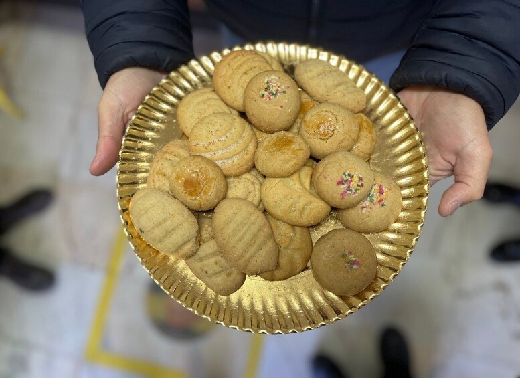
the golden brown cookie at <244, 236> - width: 4.6 centimeters
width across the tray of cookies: 27.3 centimeters
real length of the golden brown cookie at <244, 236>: 6.9 centimeters
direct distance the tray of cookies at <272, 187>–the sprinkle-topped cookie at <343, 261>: 8.9 centimeters
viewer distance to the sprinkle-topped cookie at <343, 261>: 47.6 centimeters
